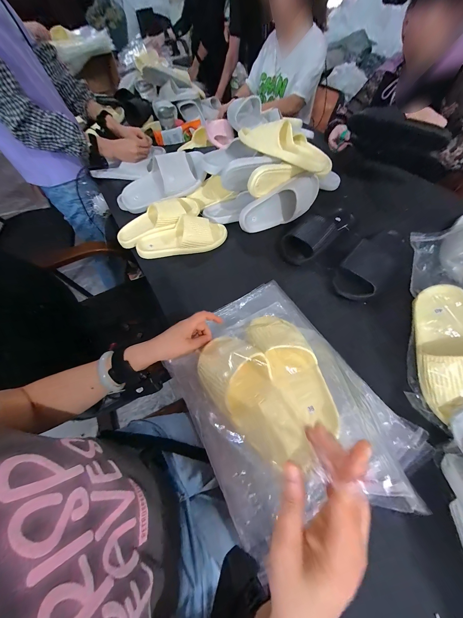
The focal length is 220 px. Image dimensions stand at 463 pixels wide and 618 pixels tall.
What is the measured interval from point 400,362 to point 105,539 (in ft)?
1.812

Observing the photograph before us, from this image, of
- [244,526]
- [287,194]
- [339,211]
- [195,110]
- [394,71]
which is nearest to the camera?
[244,526]

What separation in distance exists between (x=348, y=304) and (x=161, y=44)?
8.332 ft

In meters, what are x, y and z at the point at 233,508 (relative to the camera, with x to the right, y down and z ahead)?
(0.003, 0.282, 0.315)

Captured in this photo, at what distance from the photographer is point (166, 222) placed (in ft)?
2.120

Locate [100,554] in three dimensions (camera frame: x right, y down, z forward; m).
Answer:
(-0.126, 0.234, 0.213)

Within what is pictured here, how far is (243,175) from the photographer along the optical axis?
0.611 metres

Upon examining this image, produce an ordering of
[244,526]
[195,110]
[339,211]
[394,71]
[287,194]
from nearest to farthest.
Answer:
[244,526], [287,194], [339,211], [394,71], [195,110]

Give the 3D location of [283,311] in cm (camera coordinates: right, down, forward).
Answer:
(11.5, 0.5, 49.2)

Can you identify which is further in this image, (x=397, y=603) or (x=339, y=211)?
(x=339, y=211)

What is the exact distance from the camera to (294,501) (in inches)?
6.84

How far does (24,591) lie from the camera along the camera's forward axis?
0.153 m

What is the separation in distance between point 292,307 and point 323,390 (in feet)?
0.657

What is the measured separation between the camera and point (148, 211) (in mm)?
682

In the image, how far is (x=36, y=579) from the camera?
161mm

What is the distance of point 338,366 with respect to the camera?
41.9cm

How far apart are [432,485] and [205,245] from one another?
2.318 ft

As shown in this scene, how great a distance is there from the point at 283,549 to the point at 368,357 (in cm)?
42.8

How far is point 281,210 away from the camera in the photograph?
623 mm

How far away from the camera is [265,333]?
1.293 ft

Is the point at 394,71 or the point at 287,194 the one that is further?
the point at 394,71

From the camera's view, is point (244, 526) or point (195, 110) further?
point (195, 110)

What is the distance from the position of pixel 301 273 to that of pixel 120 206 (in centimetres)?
64.7
